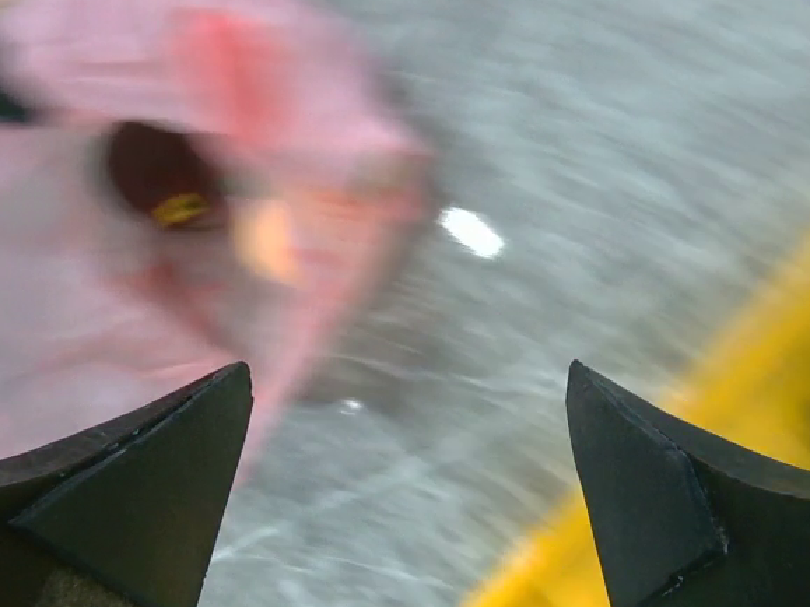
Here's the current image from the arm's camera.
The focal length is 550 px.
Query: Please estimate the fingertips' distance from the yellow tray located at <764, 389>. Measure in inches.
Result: About 11.3 in straight-line.
